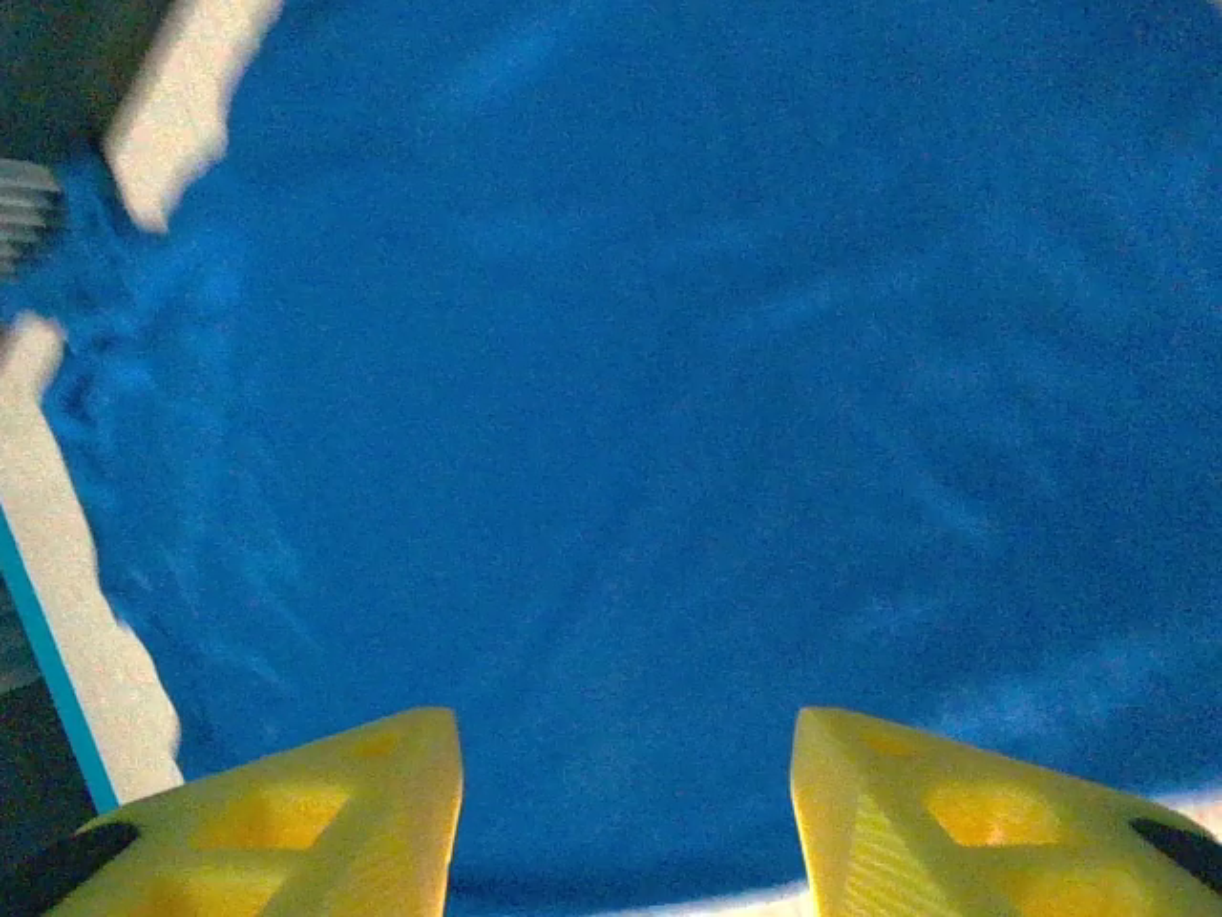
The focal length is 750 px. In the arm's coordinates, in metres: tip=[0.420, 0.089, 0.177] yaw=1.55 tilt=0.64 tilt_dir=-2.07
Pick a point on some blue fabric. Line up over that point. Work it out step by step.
Blue fabric: at (625, 381)
Going straight down, the gripper lands at: (917, 495)
Offset right in the picture ≈ -0.105 m
Offset up in the picture ≈ 0.032 m
Picture right, in the arm's axes = (cos(yaw), sin(yaw)) = (cos(1.55), sin(1.55)) = (0.021, 1.000)
Picture up, in the arm's axes = (-sin(yaw), cos(yaw)) = (-1.000, 0.021)
Move = offset right * picture right + offset up * picture up = -0.105 * (0.021, 1.000) + 0.032 * (-1.000, 0.021) = (-0.034, -0.104) m
New position = tip + move = (0.420, 0.089) + (-0.034, -0.104) = (0.386, -0.015) m
Distance to move = sqrt((-0.034)^2 + (-0.104)^2) = 0.109 m
Lined up before moving (within 0.02 m)? 0.109 >= 0.02, so no
